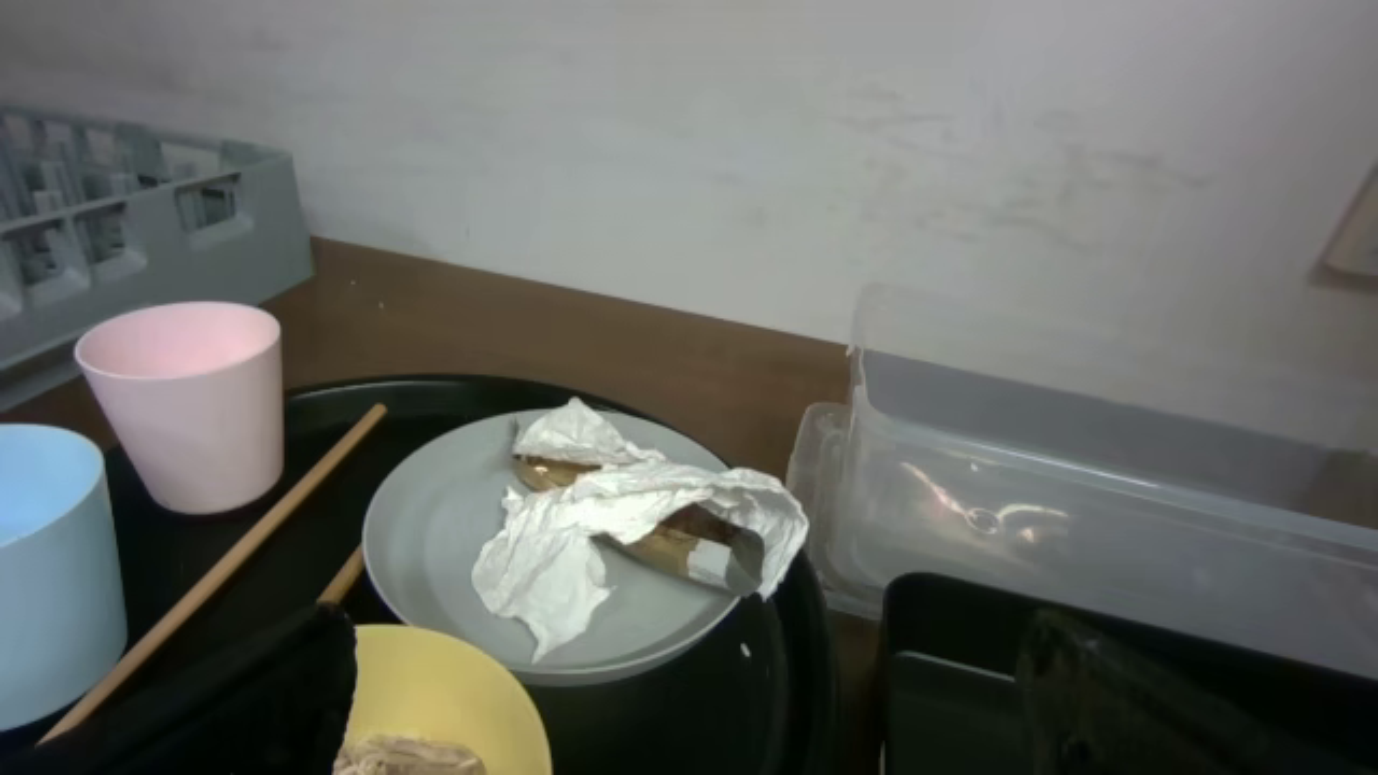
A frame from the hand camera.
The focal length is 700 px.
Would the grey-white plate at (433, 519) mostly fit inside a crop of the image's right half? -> No
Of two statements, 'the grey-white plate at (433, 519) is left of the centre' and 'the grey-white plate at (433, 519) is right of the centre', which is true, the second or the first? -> The first
